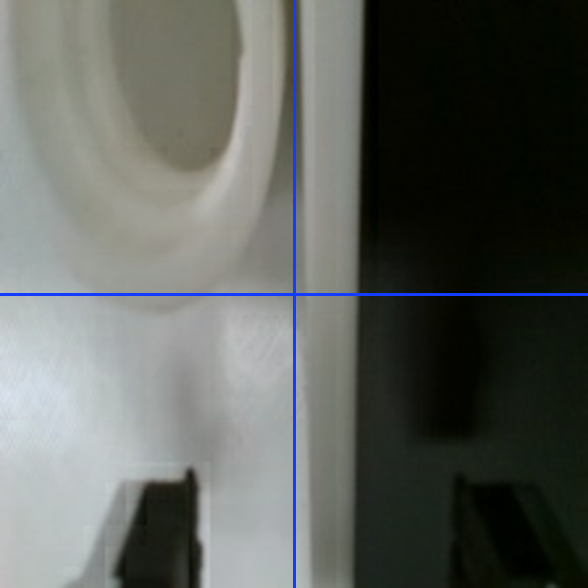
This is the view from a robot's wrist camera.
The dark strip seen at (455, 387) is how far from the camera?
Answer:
About 9.1 centimetres.
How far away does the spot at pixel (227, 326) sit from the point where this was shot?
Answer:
About 8.7 centimetres.
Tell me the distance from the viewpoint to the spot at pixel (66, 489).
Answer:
About 9.7 centimetres.
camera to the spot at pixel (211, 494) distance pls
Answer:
About 9.7 centimetres.
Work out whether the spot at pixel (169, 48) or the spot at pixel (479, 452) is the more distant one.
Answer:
The spot at pixel (479, 452).
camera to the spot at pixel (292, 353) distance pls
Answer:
About 8.9 centimetres.
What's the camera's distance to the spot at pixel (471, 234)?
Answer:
About 8.3 centimetres.
